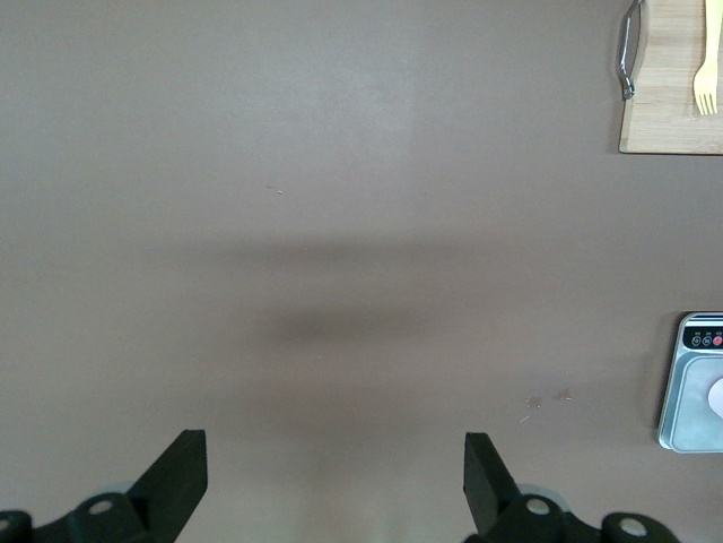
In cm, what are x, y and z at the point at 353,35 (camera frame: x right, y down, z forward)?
(-1.3, -26.6, 48.1)

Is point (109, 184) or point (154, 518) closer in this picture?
point (154, 518)

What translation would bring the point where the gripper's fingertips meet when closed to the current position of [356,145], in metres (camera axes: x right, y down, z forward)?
(0.000, -0.215, 0.347)

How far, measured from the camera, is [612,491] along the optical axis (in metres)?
0.650

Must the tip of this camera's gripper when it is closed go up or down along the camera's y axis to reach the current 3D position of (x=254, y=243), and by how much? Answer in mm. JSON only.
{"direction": "up", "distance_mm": 102}

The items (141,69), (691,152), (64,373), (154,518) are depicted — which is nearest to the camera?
(154,518)

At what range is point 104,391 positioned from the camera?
57.3 centimetres

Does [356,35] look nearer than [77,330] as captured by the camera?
Yes

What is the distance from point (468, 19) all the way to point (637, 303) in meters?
0.415

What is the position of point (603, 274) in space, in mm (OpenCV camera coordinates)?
(309, -3, 564)

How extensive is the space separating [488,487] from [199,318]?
0.499 m

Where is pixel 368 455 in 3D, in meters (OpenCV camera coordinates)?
(0.005, 0.252, 0.615)

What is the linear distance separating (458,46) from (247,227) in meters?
0.319

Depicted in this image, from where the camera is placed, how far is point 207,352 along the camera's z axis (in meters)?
0.566

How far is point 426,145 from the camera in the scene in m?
0.514

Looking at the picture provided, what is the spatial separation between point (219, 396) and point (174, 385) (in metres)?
0.060

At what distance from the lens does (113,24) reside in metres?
0.468

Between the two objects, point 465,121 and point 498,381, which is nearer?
point 465,121

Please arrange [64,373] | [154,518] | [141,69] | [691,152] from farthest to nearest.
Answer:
1. [64,373]
2. [691,152]
3. [141,69]
4. [154,518]

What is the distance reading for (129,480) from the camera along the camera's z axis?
1.994ft

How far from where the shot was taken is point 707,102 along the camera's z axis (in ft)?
1.675

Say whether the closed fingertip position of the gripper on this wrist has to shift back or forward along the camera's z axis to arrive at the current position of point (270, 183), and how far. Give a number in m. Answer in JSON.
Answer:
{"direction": "forward", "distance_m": 0.353}

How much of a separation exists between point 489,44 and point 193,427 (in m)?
0.605

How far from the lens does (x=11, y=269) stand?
528mm

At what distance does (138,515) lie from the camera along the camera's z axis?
4.20 inches

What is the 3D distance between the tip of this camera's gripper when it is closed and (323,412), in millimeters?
450
